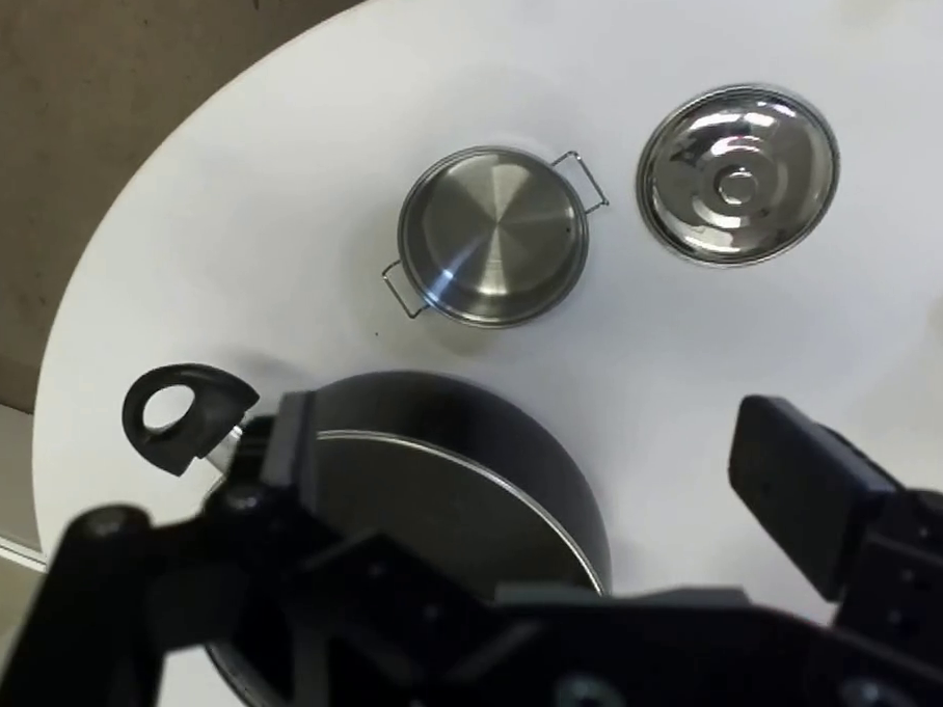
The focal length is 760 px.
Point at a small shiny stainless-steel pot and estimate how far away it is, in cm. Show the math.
Position in the image: (494, 238)
Edges: (398, 237), (588, 237)
Size in pixels = 588 − 398 = 190 px
Physical size ≈ 10.6 cm
Depth = focal length × physical size ÷ size in pixels = 760 × 10.6 ÷ 190 = 42.4 cm
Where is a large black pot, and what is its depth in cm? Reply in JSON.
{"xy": [508, 444], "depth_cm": 41.3}
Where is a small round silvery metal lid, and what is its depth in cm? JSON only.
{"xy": [736, 175], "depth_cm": 39.6}
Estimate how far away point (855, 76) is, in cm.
36.6
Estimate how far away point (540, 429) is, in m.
0.465
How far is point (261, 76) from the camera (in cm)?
45.6
